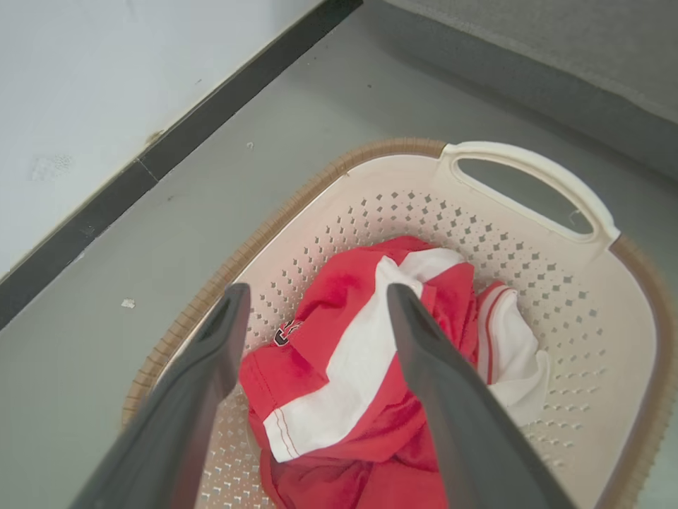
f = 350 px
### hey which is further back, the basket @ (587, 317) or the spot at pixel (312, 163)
The spot at pixel (312, 163)

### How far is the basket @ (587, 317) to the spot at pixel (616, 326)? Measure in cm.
About 2.0 cm

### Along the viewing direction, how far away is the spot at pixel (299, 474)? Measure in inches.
About 10.4 in

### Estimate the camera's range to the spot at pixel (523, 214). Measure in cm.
About 22.3 cm

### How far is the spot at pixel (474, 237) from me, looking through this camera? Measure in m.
About 0.266 m

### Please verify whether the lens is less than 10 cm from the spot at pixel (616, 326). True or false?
False

